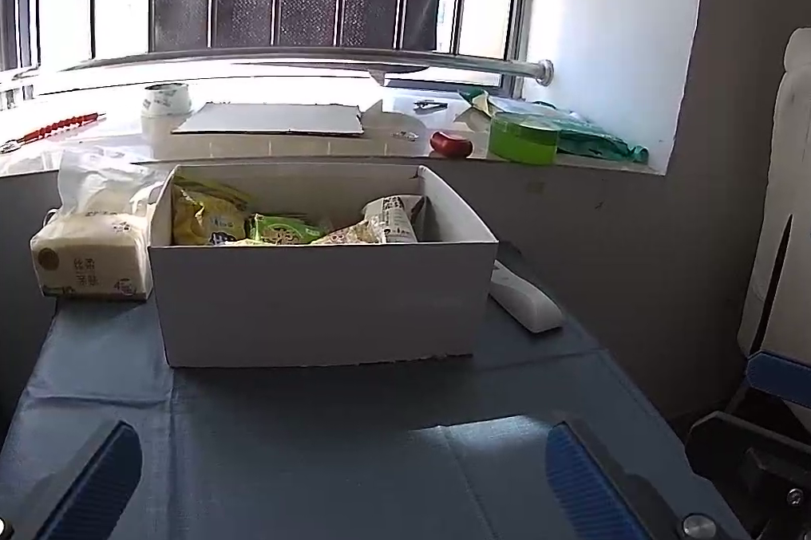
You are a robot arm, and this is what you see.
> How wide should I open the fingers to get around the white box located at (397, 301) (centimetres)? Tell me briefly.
The white box located at (397, 301) is roughly 27.3 centimetres across.
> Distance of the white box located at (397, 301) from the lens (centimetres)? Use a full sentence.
The range from the camera to the white box located at (397, 301) is 40.0 centimetres.
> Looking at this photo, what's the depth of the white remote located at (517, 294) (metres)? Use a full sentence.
In camera coordinates, the white remote located at (517, 294) has a depth of 0.504 metres.
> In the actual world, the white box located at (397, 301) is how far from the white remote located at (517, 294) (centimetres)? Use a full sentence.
The distance from the white box located at (397, 301) to the white remote located at (517, 294) is 17.5 centimetres.
